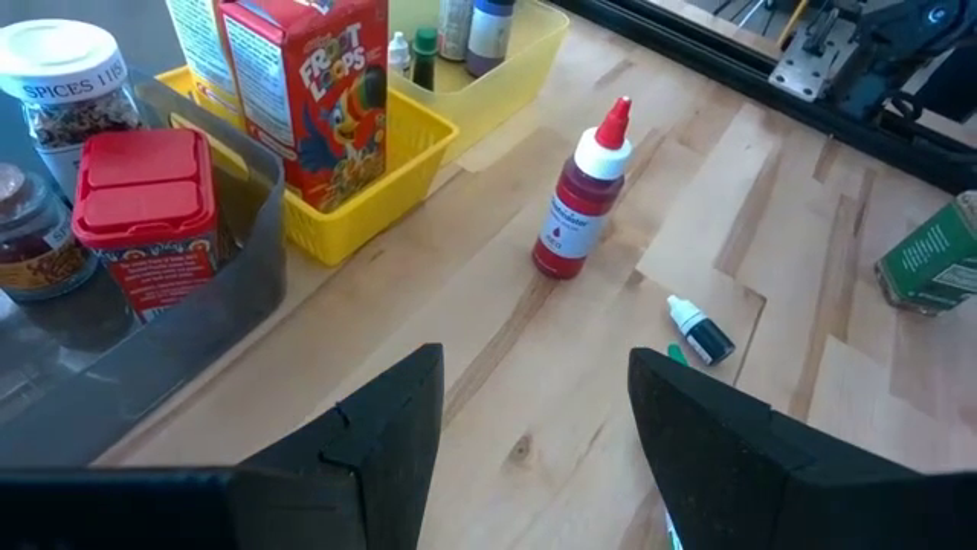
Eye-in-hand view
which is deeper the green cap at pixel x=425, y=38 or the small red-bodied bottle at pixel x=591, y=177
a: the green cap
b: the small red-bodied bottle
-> a
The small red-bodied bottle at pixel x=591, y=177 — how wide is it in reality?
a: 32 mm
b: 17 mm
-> a
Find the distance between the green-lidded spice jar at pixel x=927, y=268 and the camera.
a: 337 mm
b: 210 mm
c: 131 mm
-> a
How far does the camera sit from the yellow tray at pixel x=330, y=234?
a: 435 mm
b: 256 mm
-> b
